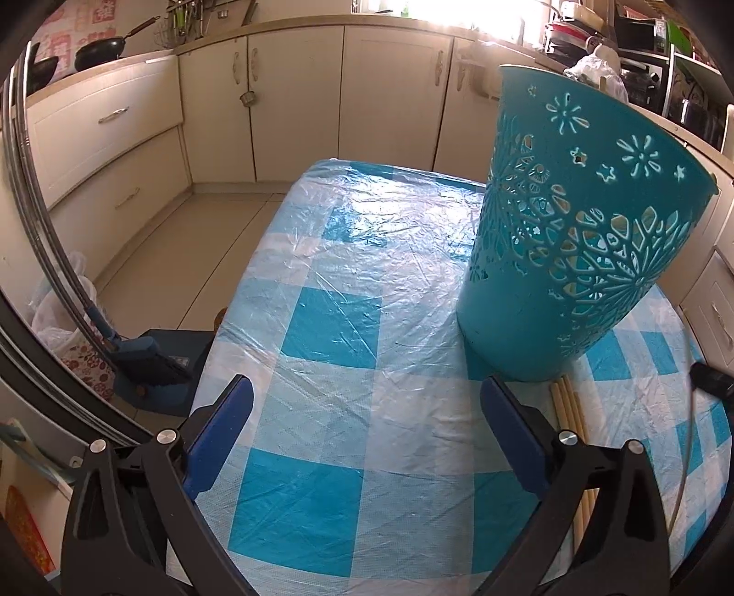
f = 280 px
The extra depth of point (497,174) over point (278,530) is 2.6 centimeters.
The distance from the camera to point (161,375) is 38.9 centimeters.
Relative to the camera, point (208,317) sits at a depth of 69.8 centimeters.
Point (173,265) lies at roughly 82.5 centimeters from the camera.
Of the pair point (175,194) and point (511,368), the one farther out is point (175,194).
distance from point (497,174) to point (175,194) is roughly 137.0 centimeters
